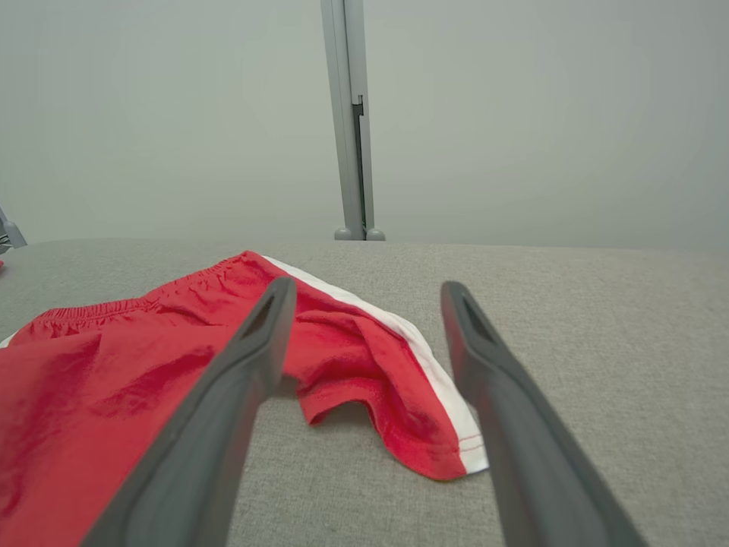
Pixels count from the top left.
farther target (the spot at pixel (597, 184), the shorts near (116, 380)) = spot at pixel (597, 184)
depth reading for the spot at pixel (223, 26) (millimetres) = 632
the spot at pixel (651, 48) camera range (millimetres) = 513
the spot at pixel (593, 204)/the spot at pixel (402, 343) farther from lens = spot at pixel (593, 204)
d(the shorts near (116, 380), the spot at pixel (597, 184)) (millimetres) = 725
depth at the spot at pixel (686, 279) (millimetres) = 353
